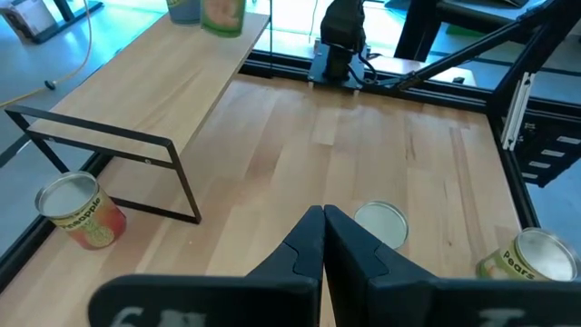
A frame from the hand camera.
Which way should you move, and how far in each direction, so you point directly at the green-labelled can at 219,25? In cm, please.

12.8 cm left / 10.6 cm up

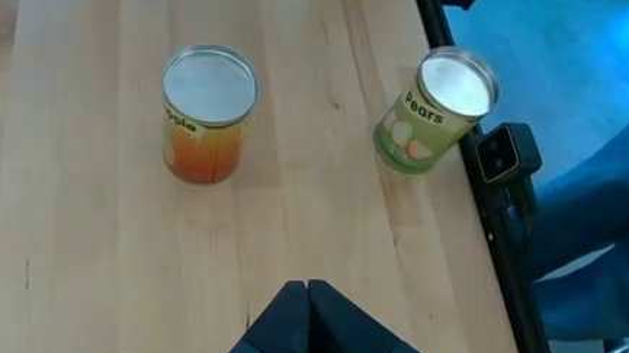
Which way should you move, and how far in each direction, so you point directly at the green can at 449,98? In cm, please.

13.7 cm right / 1.9 cm up

